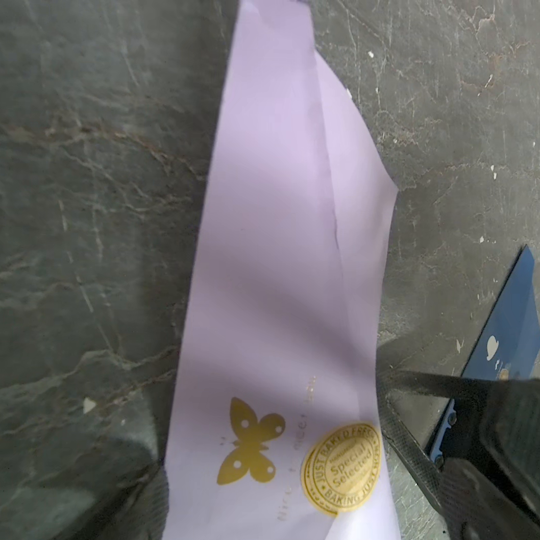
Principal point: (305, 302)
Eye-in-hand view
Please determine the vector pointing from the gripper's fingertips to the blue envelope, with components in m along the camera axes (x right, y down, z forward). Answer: [0.170, -0.011, 0.192]
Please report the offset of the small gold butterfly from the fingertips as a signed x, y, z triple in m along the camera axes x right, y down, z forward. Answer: [-0.018, -0.006, 0.021]
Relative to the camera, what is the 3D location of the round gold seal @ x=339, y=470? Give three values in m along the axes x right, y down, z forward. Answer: [0.013, 0.067, 0.137]
